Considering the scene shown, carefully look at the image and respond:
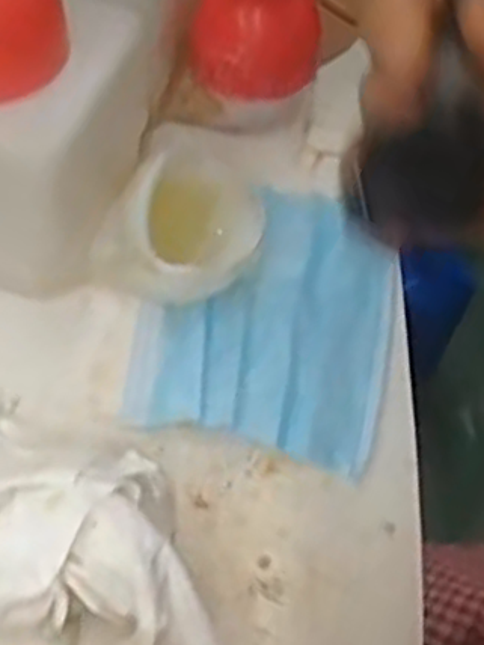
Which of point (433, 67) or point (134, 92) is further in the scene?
point (134, 92)

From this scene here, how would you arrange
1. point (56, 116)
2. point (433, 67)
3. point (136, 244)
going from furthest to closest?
point (136, 244)
point (56, 116)
point (433, 67)

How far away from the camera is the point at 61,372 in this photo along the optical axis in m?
0.46

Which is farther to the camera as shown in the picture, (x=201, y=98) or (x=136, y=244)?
(x=201, y=98)

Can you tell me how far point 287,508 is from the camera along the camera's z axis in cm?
43.3

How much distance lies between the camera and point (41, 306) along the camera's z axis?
1.562 ft

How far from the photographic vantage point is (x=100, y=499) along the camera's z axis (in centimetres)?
37.1

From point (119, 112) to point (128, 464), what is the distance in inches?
6.45

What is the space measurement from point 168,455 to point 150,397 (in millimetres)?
29

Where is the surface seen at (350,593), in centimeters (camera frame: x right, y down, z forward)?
(4.5, 11.4, 42.2)

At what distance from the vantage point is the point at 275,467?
1.441 feet

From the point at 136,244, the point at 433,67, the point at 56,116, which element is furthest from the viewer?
the point at 136,244

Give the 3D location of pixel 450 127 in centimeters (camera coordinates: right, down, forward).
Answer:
(4.5, -4.2, 20.8)

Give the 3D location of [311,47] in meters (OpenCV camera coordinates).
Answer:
(0.037, -0.144, 0.499)

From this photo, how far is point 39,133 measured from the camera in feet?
1.31

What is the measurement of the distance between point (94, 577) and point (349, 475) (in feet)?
0.43

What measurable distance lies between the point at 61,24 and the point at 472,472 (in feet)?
3.35

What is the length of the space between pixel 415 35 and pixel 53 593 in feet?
0.79

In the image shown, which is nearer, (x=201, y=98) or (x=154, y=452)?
(x=154, y=452)

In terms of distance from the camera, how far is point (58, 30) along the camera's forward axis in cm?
40.2

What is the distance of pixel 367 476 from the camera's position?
1.463 feet

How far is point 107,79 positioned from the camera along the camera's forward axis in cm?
41.9

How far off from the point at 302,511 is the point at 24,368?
0.14 m
